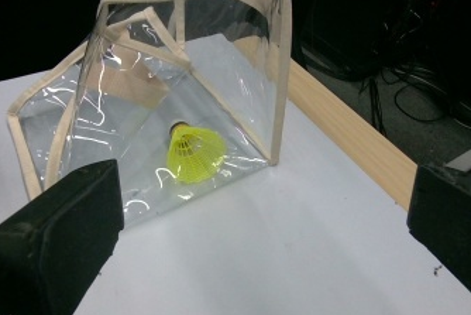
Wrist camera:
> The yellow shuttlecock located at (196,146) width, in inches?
2.2 inches
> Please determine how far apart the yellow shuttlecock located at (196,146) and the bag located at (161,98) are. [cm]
6.3 centimetres
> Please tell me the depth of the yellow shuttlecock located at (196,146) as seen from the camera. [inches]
13.3 inches
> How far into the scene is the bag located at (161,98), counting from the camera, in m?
0.325 metres
